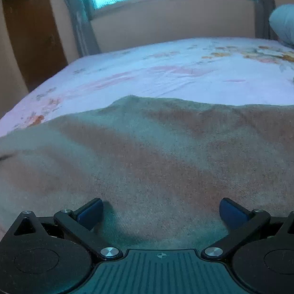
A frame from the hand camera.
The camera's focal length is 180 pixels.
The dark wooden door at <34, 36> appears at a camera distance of 142cm.
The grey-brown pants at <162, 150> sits 18cm from the camera.
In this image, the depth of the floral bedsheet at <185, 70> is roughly 40cm.
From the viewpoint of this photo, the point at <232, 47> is 59cm away.
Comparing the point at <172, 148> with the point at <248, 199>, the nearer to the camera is the point at <248, 199>.
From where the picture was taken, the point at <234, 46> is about 61cm away.
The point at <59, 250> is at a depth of 6cm.
